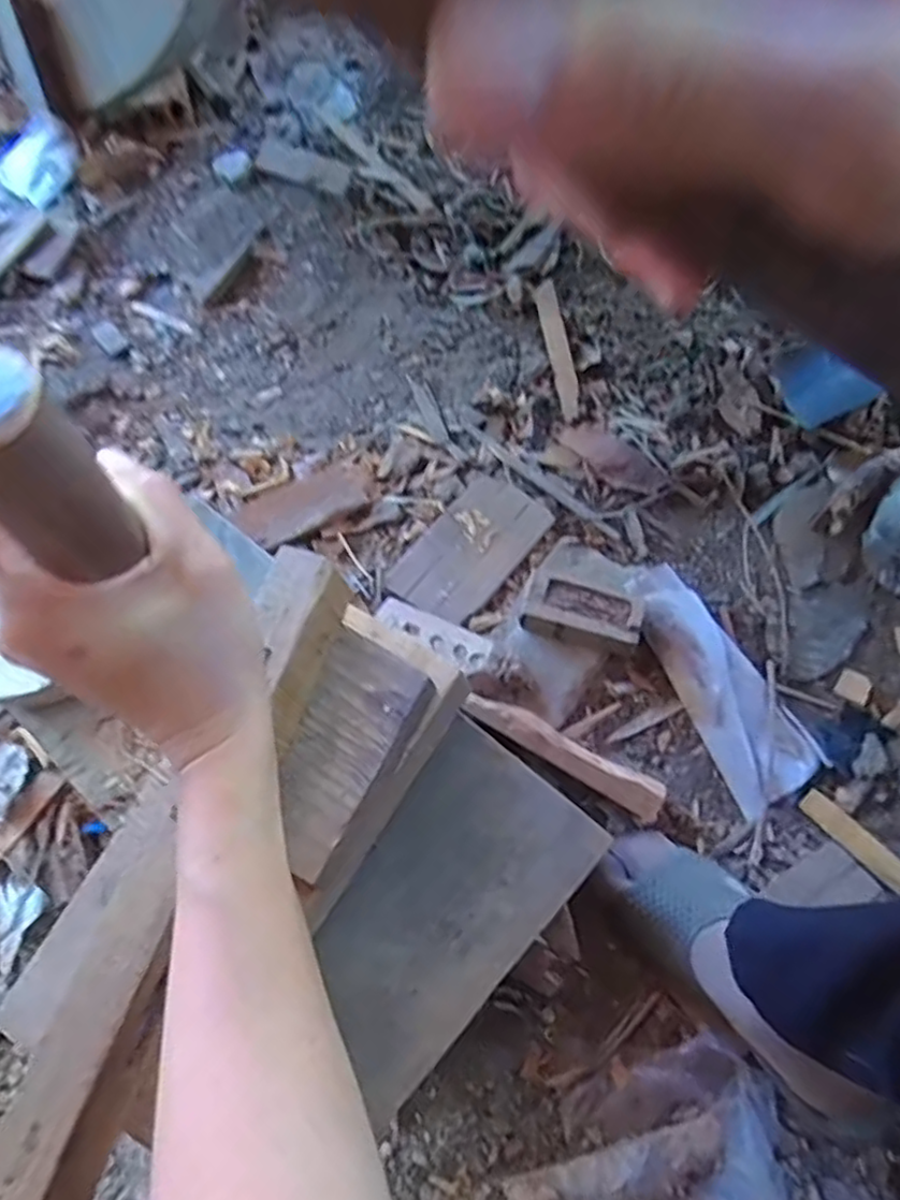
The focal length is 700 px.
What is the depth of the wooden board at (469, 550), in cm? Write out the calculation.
Endpoints: (524, 492), (418, 609)
True span ≈ 15.6 cm
Span in pixels = sqrt((524 - 418)^2 + (609 - 492)^2) = 158 px
Depth = focal length * true span / span in pixels = 700 * 15.6 / 158 = 69.1 cm
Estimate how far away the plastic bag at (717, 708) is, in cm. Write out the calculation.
Endpoints: (650, 566), (789, 796)
True span ≈ 24.5 cm
Span in pixels = sqrt((789 - 650)^2 + (796 - 566)^2) = 269 px
Depth = focal length * true span / span in pixels = 700 * 24.5 / 269 = 63.8 cm
